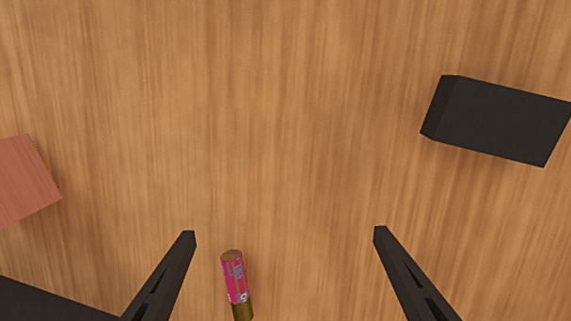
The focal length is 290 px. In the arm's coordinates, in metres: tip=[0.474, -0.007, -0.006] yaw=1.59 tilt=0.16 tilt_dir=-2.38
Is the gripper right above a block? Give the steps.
Block: at (496, 120)
Going straight down, the gripper lands at: (297, 163)
Error right in the image: about 0.097 m
Error up in the image: about 0.029 m
Image right, in the arm's axes = (cos(yaw), sin(yaw)) = (cos(1.59), sin(1.59)) = (-0.019, 1.000)
Image up, in the arm's axes = (-sin(yaw), cos(yaw)) = (-1.000, -0.019)
Move = error right * image right + error up * image up = 0.097 * (-0.019, 1.000) + 0.029 * (-1.000, -0.019) = (-0.031, 0.096) m
New position = tip + move = (0.474, -0.007) + (-0.031, 0.096) = (0.443, 0.089) m
Distance to move = sqrt((-0.031)^2 + 0.096^2) = 0.101 m
Lined up (within 0.02 m)? 0.101 >= 0.02, so no
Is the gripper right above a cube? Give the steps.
Cube: at (10, 183)
Going straight down, the gripper lands at: (297, 163)
Error right in the image: about -0.170 m
Error up in the image: about -0.006 m
Image right, in the arm's axes = (cos(yaw), sin(yaw)) = (cos(1.59), sin(1.59)) = (-0.019, 1.000)
Image up, in the arm's axes = (-sin(yaw), cos(yaw)) = (-1.000, -0.019)
Move = error right * image right + error up * image up = -0.170 * (-0.019, 1.000) + (-0.006) * (-1.000, -0.019) = (0.009, -0.170) m
New position = tip + move = (0.474, -0.007) + (0.009, -0.170) = (0.483, -0.177) m
Distance to move = sqrt(0.009^2 + (-0.170)^2) = 0.170 m
Lined up (within 0.02 m)? 0.170 >= 0.02, so no
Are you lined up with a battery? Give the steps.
Battery: at (237, 286)
Going straight down, the gripper lands at: (297, 163)
Error right in the image: about -0.039 m
Error up in the image: about -0.080 m
Image right, in the arm's axes = (cos(yaw), sin(yaw)) = (cos(1.59), sin(1.59)) = (-0.019, 1.000)
Image up, in the arm's axes = (-sin(yaw), cos(yaw)) = (-1.000, -0.019)
Move = error right * image right + error up * image up = -0.039 * (-0.019, 1.000) + (-0.080) * (-1.000, -0.019) = (0.081, -0.037) m
New position = tip + move = (0.474, -0.007) + (0.081, -0.037) = (0.555, -0.044) m
Distance to move = sqrt(0.081^2 + (-0.037)^2) = 0.089 m
Lined up (within 0.02 m)? 0.089 >= 0.02, so no
